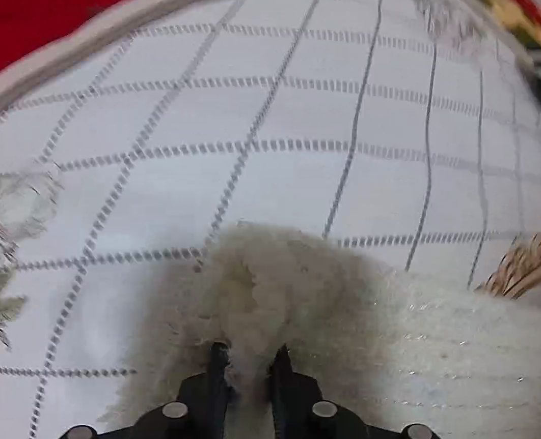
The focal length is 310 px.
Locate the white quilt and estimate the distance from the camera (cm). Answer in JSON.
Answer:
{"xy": [244, 101], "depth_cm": 11.0}

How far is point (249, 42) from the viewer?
121 millimetres

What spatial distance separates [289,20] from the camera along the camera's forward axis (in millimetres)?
130

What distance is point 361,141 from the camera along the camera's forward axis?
4.50 inches

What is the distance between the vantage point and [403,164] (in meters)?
0.115

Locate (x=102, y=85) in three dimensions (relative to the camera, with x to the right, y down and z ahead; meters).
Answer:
(-0.065, -0.056, 0.103)

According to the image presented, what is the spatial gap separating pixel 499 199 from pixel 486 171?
0.015 meters

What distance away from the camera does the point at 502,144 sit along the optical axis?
0.441 ft

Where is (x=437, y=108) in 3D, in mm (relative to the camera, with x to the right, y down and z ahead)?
(81, -56, 130)

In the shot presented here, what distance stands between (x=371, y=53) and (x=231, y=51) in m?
0.068

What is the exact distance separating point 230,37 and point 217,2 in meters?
0.030

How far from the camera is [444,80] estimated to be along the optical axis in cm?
14.0

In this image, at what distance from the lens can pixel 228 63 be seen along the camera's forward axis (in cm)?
11.5

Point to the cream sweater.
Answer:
[423, 355]

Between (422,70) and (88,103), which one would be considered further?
(422,70)

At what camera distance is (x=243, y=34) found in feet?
0.401

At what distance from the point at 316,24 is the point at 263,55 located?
40 mm
